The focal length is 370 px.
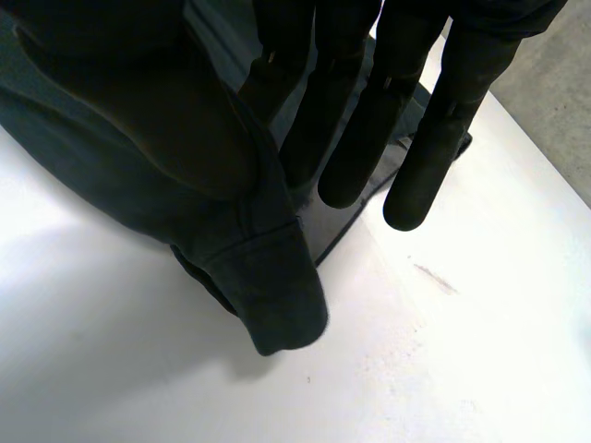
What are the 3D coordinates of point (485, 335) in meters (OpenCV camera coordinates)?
(0.136, 0.082, 0.254)

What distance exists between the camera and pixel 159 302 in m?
0.15

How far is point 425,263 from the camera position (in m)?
0.26

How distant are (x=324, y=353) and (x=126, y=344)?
0.09 metres

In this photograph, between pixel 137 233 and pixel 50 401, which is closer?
pixel 50 401

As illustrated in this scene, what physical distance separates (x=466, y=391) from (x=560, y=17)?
64.2cm

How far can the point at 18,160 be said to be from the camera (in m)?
0.16

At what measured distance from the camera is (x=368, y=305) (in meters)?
0.21

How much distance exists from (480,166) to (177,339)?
39.3cm

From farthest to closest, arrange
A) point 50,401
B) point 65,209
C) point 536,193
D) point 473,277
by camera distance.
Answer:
point 536,193 → point 473,277 → point 65,209 → point 50,401

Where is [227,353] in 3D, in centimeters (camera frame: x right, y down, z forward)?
(-2.8, 5.9, 15.7)

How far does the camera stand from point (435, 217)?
1.004 feet

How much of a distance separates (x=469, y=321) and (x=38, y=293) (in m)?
0.25

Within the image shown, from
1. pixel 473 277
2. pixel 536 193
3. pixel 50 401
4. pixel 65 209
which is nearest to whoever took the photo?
pixel 50 401

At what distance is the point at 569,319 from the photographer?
13.04 inches

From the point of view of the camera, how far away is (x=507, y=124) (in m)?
0.60

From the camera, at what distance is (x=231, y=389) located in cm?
14.9

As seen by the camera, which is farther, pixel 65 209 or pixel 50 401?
pixel 65 209

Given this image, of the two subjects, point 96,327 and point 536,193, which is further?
point 536,193

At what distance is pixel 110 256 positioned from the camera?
15.3 centimetres

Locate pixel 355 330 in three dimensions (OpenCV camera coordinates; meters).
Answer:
(0.034, 0.061, 0.198)

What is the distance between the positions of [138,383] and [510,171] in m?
0.49

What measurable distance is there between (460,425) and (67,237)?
22.0 centimetres
